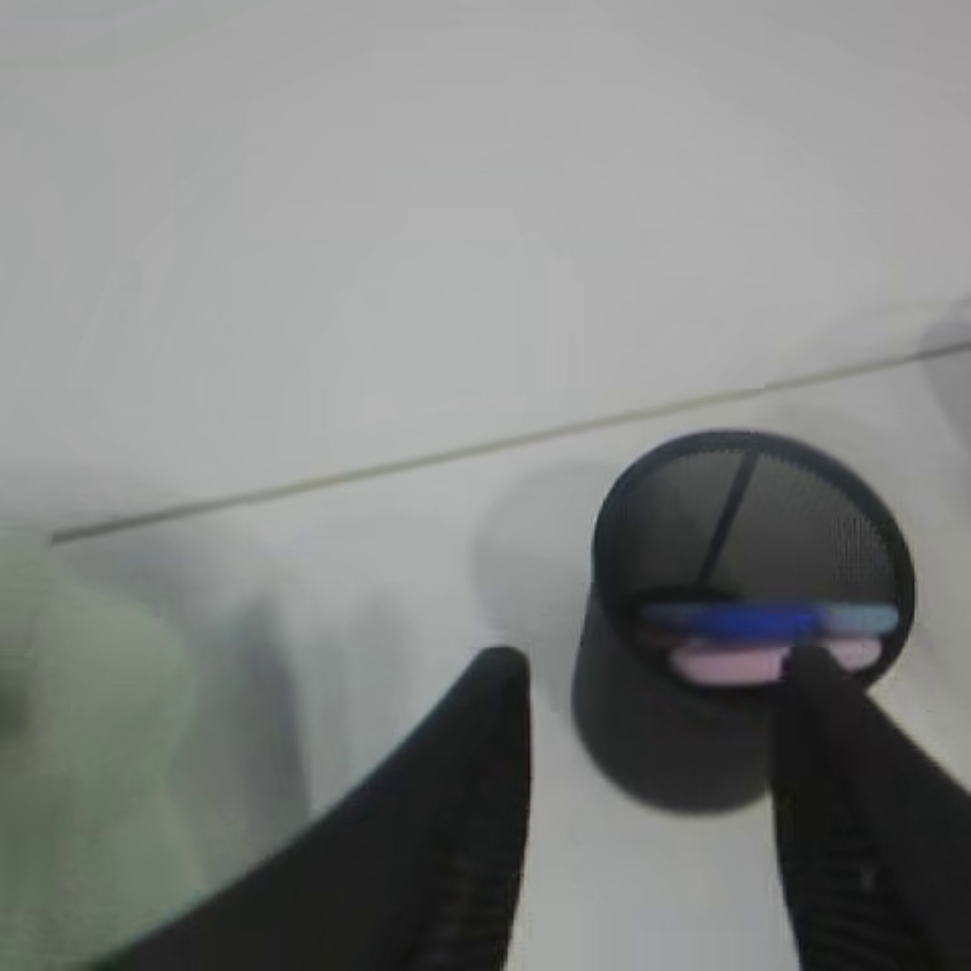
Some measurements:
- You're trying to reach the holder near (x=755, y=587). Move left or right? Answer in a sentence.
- For alignment with the holder near (x=755, y=587), the direction of travel is right.
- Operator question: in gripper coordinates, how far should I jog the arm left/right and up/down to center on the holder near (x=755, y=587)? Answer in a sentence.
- Aligning the claw with the holder near (x=755, y=587) in gripper coordinates takes 3.4 cm right and 7.9 cm down.
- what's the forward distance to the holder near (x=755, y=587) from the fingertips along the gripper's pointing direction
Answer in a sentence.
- In the gripper's forward direction, the gap from the tips to the holder near (x=755, y=587) measures 17.5 cm.
